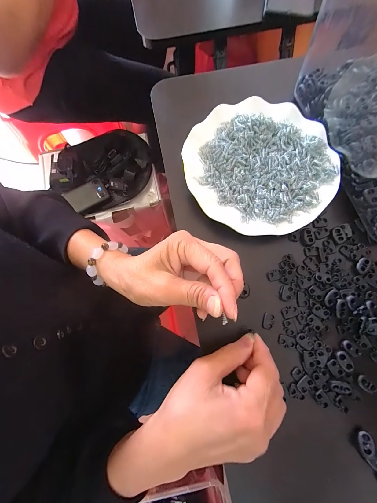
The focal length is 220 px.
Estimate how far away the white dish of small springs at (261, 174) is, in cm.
26.8
